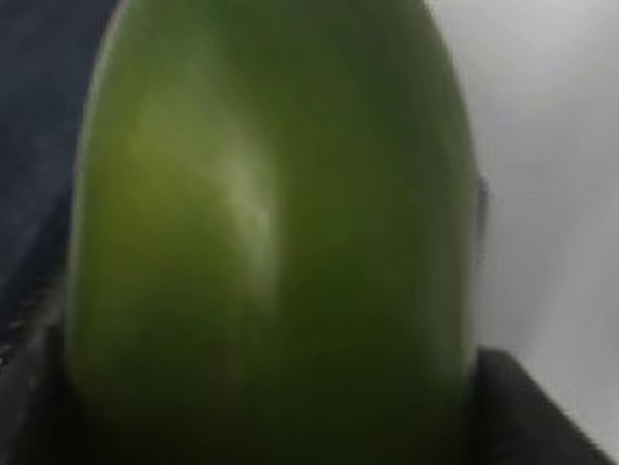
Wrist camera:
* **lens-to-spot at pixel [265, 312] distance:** 0.092 meters
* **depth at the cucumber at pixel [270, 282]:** 0.091 meters
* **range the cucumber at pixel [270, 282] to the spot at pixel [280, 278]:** 0.001 meters
